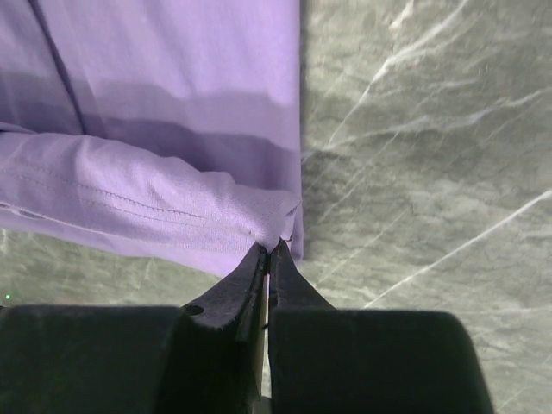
Under 75 cm from the camera, the surface at x=106, y=293? True or false? -> true
Is the surface at x=95, y=279 farther from the camera than the surface at x=413, y=291, or is it the other way around? Answer in a sentence. -> The surface at x=95, y=279 lies farther out.
How far does the camera sit from the surface at x=453, y=272? A rough figure will do. Tell me briefly. -> Looks like 21 cm.
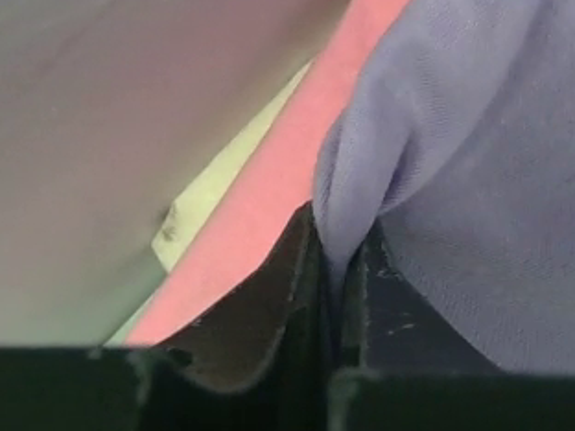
Under 17 cm from the camera, the surface at x=11, y=24? True or false? -> true
Is the surface at x=96, y=93 farther from the camera than the surface at x=32, y=220, or is it the other way around? Answer in a sentence. -> The surface at x=32, y=220 lies farther out.
How far does the camera sit from the surface at x=277, y=297? A rough figure will do. Tell me briefly. -> Looks like 10 cm.
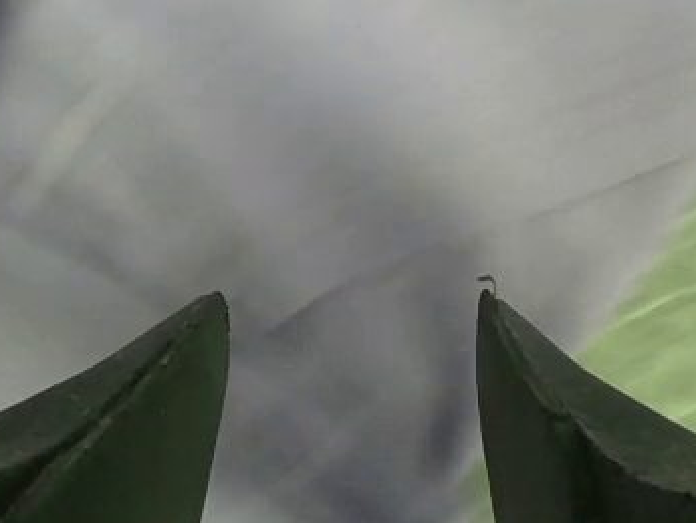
Under 15 cm from the camera, the surface at x=648, y=330? True or false? -> false
How far does the camera sit from the surface at x=23, y=287? A rough figure will do. Tell me briefly. -> Looks like 16 cm.
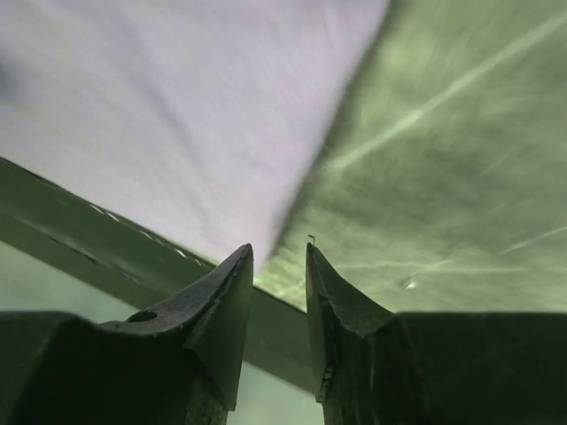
Under 35 cm from the camera, the surface at x=65, y=46? True or false? -> true
How far does the camera sit from the surface at x=72, y=359? A rough figure will do. Tell me briefly. -> Looks like 3 cm.
